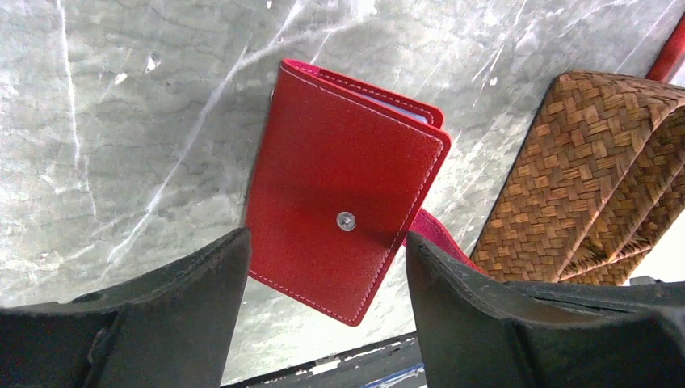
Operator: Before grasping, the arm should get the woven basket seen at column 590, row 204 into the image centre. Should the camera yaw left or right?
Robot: Right.
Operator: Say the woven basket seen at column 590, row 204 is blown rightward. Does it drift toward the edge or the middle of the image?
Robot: The edge.
